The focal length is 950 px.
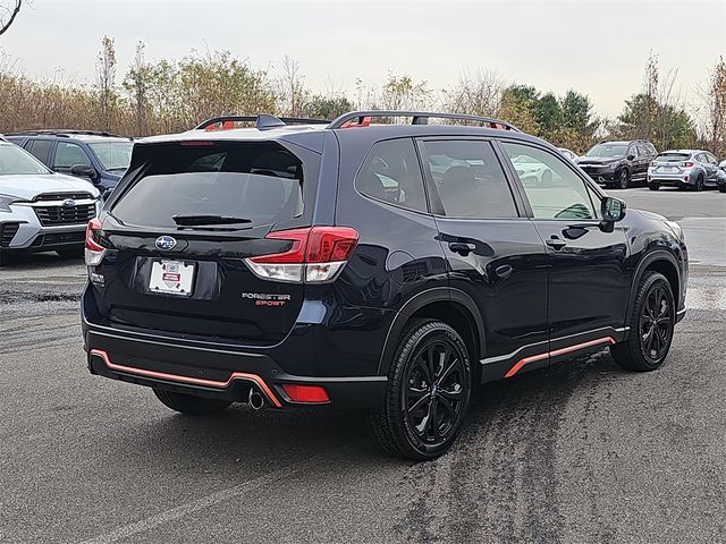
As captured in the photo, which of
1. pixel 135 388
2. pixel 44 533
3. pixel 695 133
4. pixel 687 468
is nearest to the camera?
pixel 44 533

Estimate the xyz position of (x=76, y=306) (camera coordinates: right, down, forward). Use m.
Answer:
(-2.90, 0.35, 9.62)

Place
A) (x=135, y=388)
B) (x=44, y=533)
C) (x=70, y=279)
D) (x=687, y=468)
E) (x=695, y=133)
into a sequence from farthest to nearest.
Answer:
(x=695, y=133)
(x=70, y=279)
(x=135, y=388)
(x=687, y=468)
(x=44, y=533)

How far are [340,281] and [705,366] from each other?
3702 mm

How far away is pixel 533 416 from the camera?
18.6 feet

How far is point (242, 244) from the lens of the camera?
4.44m

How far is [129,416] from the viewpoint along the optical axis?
18.8ft

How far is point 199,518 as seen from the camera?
4.16m

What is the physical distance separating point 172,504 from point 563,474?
188cm

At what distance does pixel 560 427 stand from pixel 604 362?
185 centimetres

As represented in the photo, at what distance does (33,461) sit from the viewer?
492 centimetres

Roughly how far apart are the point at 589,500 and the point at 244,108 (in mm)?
27340

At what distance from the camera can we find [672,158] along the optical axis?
113ft

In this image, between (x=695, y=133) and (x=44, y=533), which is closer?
(x=44, y=533)

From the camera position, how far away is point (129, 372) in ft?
15.6

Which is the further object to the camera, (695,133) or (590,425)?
(695,133)

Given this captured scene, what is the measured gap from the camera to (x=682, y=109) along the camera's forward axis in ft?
157

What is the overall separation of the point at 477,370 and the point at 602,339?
4.44 ft

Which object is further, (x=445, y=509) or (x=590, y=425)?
(x=590, y=425)

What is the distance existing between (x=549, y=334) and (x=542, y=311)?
0.18 m

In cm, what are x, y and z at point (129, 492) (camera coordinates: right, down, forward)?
(-110, 104, 448)

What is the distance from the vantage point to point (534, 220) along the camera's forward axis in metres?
5.68

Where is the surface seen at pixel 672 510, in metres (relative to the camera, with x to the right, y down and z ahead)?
(1.38, 1.06, 4.24)
